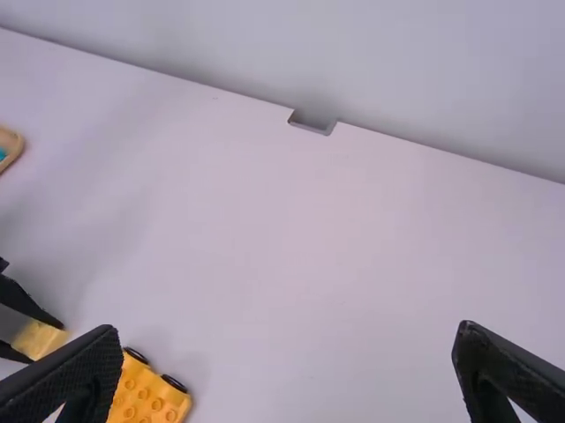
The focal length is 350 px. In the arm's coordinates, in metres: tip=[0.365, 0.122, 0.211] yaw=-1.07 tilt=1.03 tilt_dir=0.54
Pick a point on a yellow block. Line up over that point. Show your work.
Yellow block: pixel (144, 397)
Where the gripper would land: (308, 407)
Gap right in the picture: about -0.141 m
Gap up in the picture: about 0.007 m
Picture right, in the arm's axes = (cos(yaw), sin(yaw)) = (cos(-1.07), sin(-1.07)) = (0.480, -0.877)
Picture up, in the arm's axes = (-sin(yaw), cos(yaw)) = (0.877, 0.480)
Move = gap right * picture right + gap up * picture up = -0.141 * (0.480, -0.877) + 0.007 * (0.877, 0.480) = (-0.062, 0.127) m
New position = tip + move = (0.365, 0.122) + (-0.062, 0.127) = (0.303, 0.249) m
Length of the move = sqrt((-0.062)^2 + 0.127^2) = 0.141 m
Already lined up (within 0.02 m)? 0.141 >= 0.02, so no
